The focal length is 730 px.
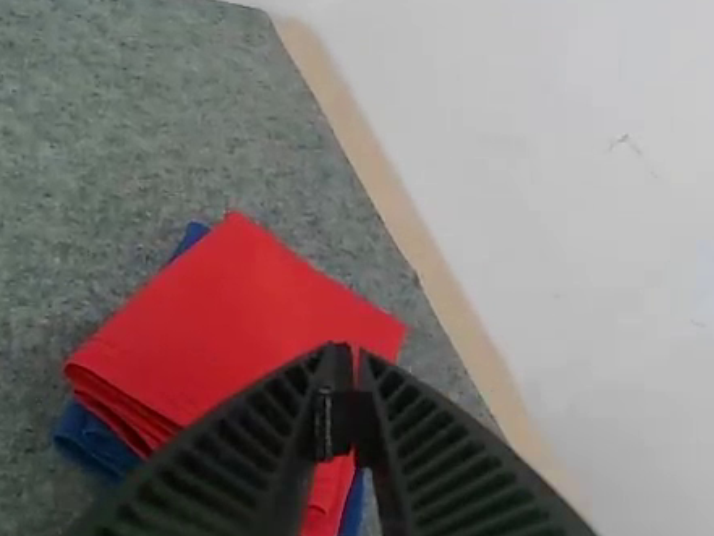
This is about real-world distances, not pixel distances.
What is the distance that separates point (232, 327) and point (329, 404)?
0.289 m

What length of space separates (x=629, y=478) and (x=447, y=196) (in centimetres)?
26.8

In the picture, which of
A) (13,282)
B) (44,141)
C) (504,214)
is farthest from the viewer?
(504,214)

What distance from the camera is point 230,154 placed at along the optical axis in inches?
21.39

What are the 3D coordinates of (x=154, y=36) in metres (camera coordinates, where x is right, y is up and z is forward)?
(-0.157, 0.180, 0.571)

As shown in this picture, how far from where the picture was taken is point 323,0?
70.9 centimetres

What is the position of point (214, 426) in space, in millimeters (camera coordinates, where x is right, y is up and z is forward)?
(-20, -22, 106)

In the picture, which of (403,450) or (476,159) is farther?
(476,159)

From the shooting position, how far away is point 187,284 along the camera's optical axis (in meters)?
0.404

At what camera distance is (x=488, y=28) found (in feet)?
1.915

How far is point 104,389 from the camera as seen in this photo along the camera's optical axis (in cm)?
34.1

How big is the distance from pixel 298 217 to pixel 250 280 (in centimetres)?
12.4

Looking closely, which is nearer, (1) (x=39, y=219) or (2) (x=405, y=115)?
(1) (x=39, y=219)

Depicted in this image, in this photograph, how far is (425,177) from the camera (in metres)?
0.649

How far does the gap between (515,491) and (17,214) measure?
38.8cm

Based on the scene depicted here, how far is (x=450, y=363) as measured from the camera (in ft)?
1.784

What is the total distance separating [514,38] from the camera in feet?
1.860

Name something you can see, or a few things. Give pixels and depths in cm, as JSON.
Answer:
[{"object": "folded red shirt", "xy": [225, 318], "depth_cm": 40.3}, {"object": "folded blue shirt", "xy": [86, 439], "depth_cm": 35.1}]
